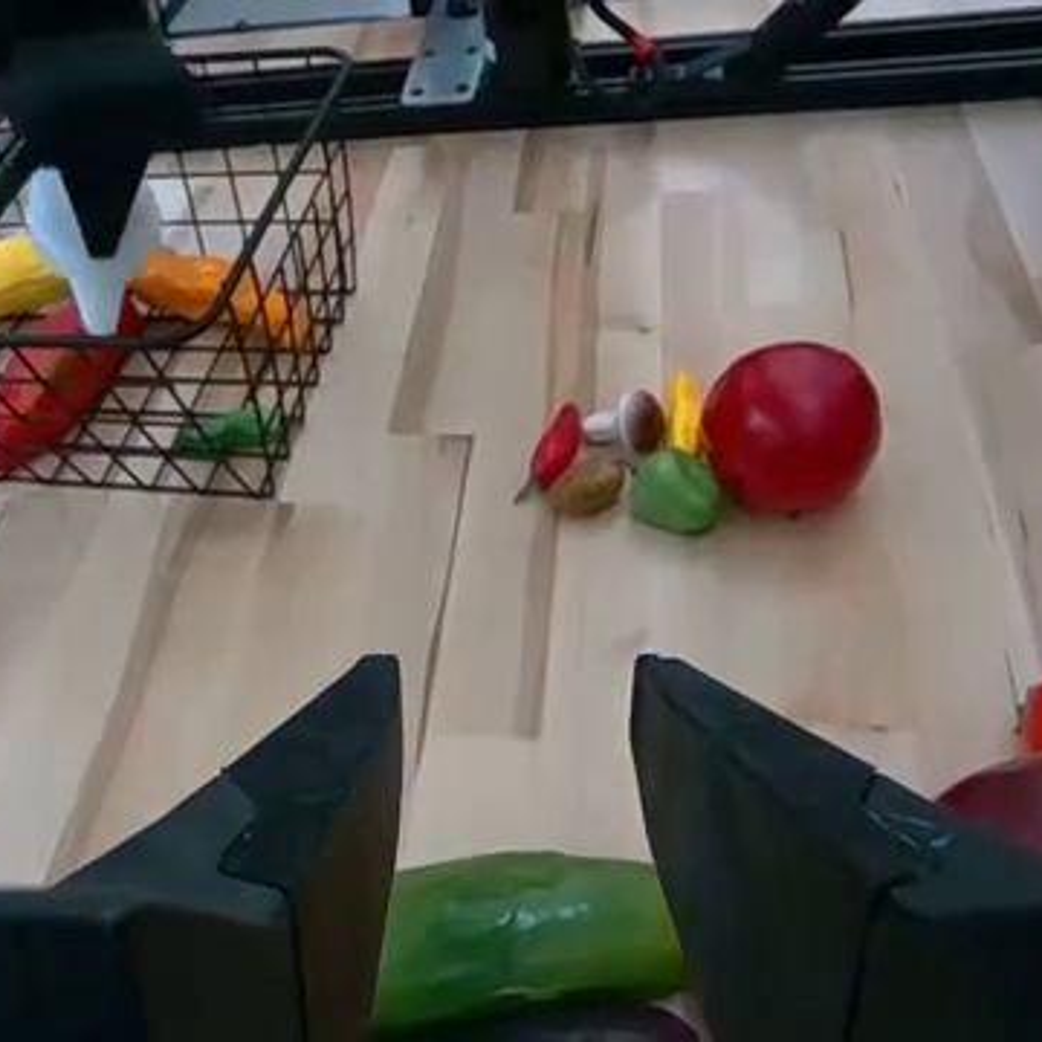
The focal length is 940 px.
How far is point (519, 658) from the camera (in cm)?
36.9
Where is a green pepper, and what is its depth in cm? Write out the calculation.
Position in the image: (672, 479)
Endpoints: (632, 492), (719, 492)
Size in pixels = 719 - 632 = 87 px
Physical size ≈ 3.5 cm
Depth = focal length · physical size / size in pixels = 940 · 3.5 / 87 = 37.8 cm
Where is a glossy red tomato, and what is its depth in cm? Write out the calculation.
Position in the image: (794, 406)
Endpoints: (704, 426), (878, 426)
Size in pixels = 878 - 704 = 174 px
Physical size ≈ 6.5 cm
Depth = focal length · physical size / size in pixels = 940 · 6.5 / 174 = 35.1 cm
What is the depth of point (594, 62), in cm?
62.5
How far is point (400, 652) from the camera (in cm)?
37.9
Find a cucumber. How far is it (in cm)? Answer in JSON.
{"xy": [519, 927], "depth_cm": 27.3}
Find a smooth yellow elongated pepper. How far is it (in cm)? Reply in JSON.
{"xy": [687, 389], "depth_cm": 43.0}
